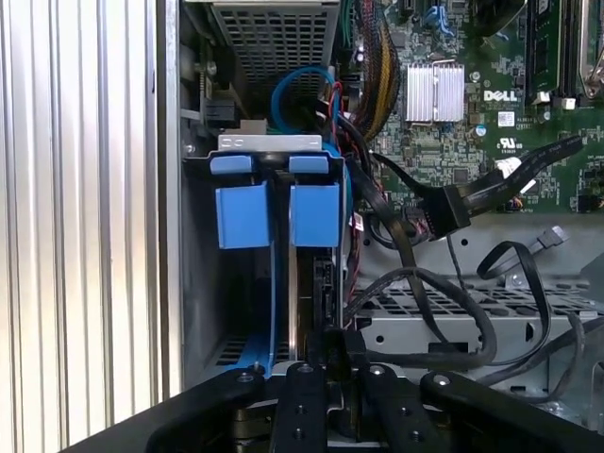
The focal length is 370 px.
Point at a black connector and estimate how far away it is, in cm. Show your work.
Position in the image: (444, 207)
Endpoints: (435, 189), (453, 230)
Size in the image = √((453 − 435)² + (230 − 189)²) = 45 px
Real size ≈ 1.4 cm
Depth = focal length × real size / size in the image = 370 × 1.4 / 45 = 11.5 cm
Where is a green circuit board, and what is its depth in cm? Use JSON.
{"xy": [439, 153], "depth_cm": 29.2}
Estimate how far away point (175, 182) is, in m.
0.149
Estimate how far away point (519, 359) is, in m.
0.208
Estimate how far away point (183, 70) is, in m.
0.164
